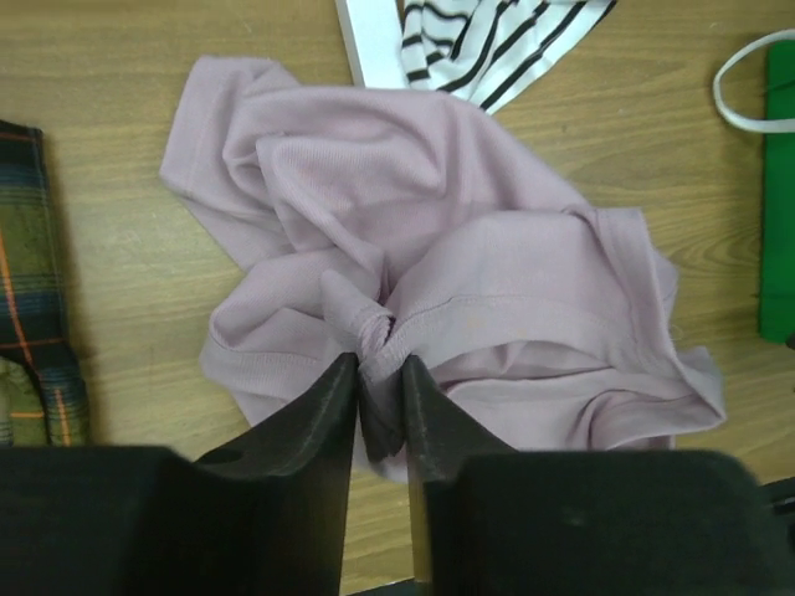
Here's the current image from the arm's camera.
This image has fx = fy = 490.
side-to-side offset of the pink fabric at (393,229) from fingertips
=> right 2 mm
For alignment with the green tray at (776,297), is a rightward move of the end effector required? True or false?
=> true
How far forward along the gripper's axis does the pink fabric sit relative to the gripper's fingertips?
=> 127 mm
